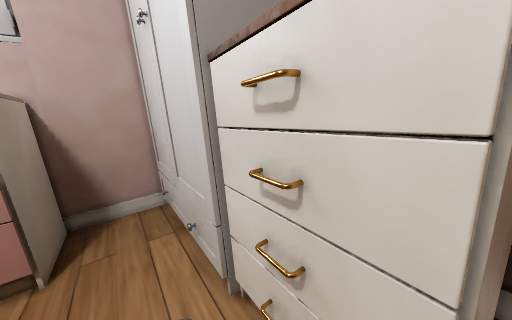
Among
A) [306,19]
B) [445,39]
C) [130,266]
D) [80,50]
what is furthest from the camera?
[80,50]

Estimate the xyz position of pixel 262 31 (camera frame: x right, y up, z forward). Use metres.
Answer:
(0.011, 0.216, 0.343)

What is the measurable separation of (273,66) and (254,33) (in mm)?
80

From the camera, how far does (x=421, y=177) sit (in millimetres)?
199

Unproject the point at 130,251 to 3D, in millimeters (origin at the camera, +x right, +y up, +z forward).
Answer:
(-622, -453, 1010)

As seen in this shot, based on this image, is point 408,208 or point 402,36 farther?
point 408,208

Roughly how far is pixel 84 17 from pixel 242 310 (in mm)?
1654

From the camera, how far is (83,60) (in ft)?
3.832

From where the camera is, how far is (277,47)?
0.322 meters

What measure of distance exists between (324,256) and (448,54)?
29.2 centimetres

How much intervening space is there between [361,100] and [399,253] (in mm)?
178

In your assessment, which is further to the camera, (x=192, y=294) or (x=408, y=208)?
(x=192, y=294)

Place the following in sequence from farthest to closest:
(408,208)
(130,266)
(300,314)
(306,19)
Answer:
(130,266), (300,314), (306,19), (408,208)

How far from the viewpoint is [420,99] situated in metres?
0.188

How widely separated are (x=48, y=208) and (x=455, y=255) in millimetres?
1517

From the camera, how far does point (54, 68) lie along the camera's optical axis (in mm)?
1107

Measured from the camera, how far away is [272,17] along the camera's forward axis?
1.039 ft

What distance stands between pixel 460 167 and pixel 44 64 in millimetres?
1666

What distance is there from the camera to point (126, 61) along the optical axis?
1.282m

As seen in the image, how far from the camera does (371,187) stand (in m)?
0.242

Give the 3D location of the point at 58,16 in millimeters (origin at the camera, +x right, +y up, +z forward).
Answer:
(-1052, 764, 1087)

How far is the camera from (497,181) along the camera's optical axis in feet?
0.563

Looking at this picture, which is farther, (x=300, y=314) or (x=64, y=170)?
(x=64, y=170)
